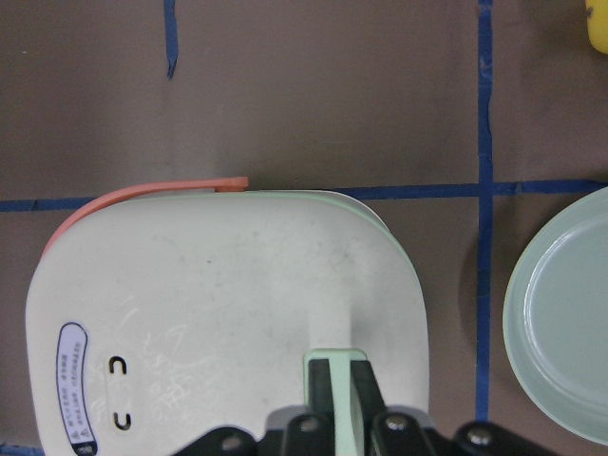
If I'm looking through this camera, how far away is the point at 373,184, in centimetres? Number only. 35.2
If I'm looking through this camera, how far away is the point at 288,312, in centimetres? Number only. 18.1
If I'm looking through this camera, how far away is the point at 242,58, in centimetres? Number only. 35.6
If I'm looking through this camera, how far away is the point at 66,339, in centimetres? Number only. 19.4
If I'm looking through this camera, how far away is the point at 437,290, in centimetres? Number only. 35.4
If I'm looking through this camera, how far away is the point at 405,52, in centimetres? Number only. 33.7
